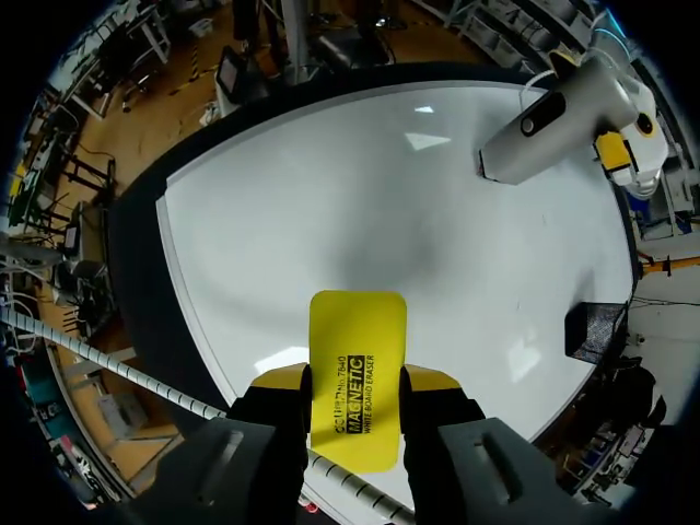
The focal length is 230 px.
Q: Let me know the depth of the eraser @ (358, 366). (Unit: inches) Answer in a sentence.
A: The z-distance from the camera to the eraser @ (358, 366) is 3.7in.
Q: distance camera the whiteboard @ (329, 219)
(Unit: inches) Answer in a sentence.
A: The whiteboard @ (329, 219) appears at a camera distance of 8.3in.
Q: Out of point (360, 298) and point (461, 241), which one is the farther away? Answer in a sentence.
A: Of point (360, 298) and point (461, 241), the one with the larger depth is point (461, 241).
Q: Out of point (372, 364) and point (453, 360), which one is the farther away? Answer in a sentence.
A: Out of point (372, 364) and point (453, 360), the one further from the camera is point (453, 360).
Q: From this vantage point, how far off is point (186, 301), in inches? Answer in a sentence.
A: From where the picture was taken, point (186, 301) is about 7.6in away.
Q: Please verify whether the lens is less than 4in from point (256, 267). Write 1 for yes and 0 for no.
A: 0
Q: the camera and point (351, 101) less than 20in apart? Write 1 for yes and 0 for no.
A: 1
